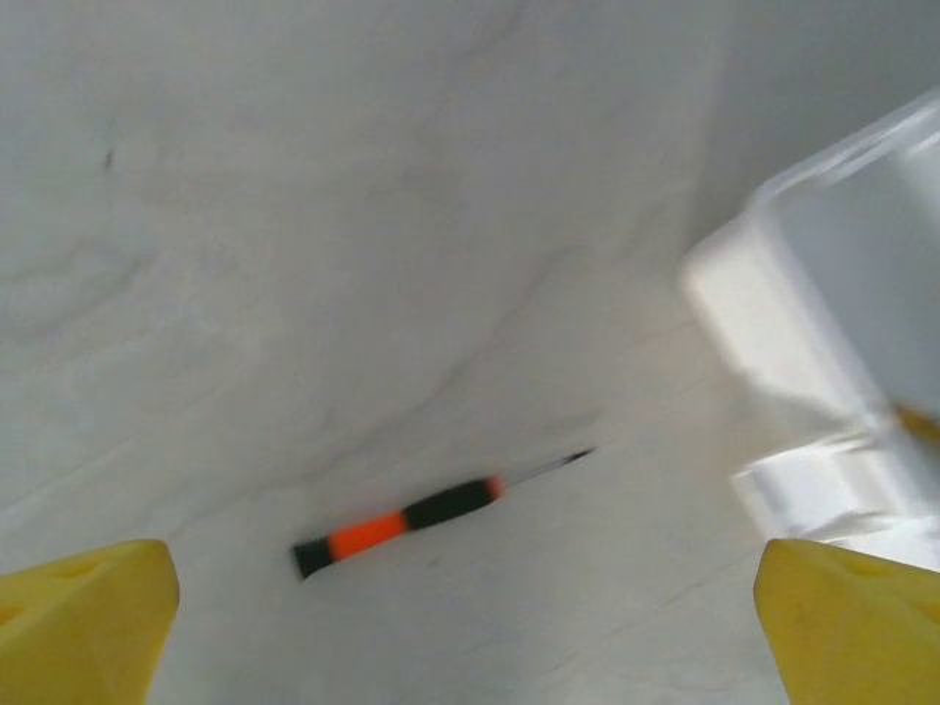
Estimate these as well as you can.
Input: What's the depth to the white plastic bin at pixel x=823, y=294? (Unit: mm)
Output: 320 mm.
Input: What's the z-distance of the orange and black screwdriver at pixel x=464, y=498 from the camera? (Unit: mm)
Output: Depth: 264 mm.
